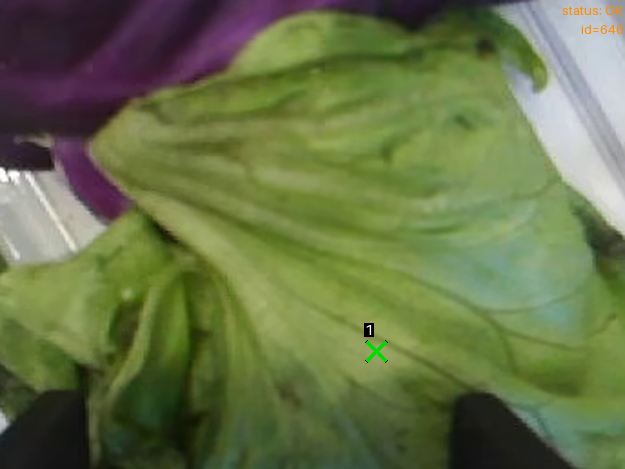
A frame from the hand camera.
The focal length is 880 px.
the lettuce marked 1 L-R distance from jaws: right: 0.014 m
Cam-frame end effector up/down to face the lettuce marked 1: up
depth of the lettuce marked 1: 0.115 m
